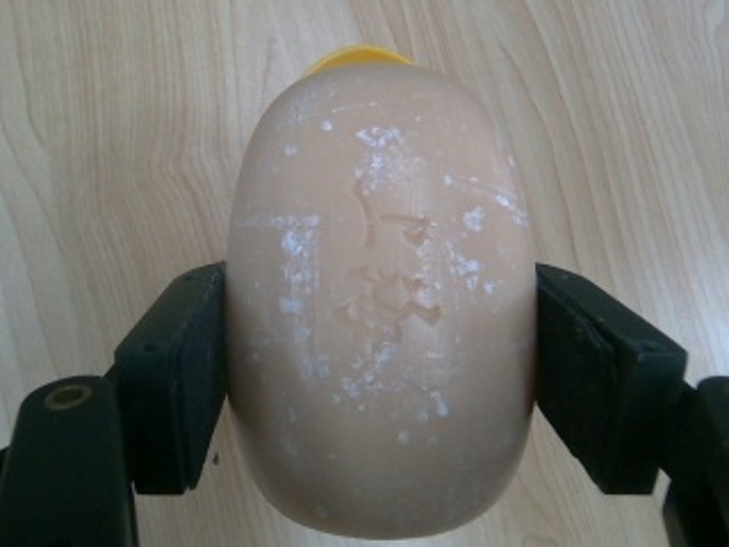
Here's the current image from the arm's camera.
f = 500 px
The camera is separated from the spot at pixel (192,37) by 20 cm.
The camera sees the spot at pixel (538,137) at a depth of 22 cm.
The image puts the spot at pixel (167,142) at a depth of 19 cm.
The distance between the lens and the spot at pixel (290,105) is 8 cm.
The scene depth at the spot at pixel (162,336) is 7 cm.
The range from the camera to the spot at pixel (420,347) is 7 cm.
The scene depth at the spot at pixel (404,393) is 7 cm.
The distance from the spot at pixel (290,105) to the spot at pixel (538,137) is 17 cm.
